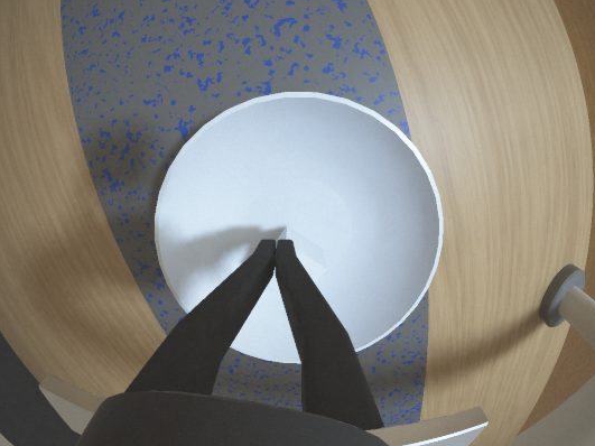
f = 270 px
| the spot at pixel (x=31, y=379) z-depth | 299 millimeters |
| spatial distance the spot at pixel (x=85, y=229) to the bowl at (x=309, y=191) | 217 millimeters |
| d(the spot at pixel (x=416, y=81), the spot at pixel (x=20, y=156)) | 399 millimeters |
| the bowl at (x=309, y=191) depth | 188 millimeters |
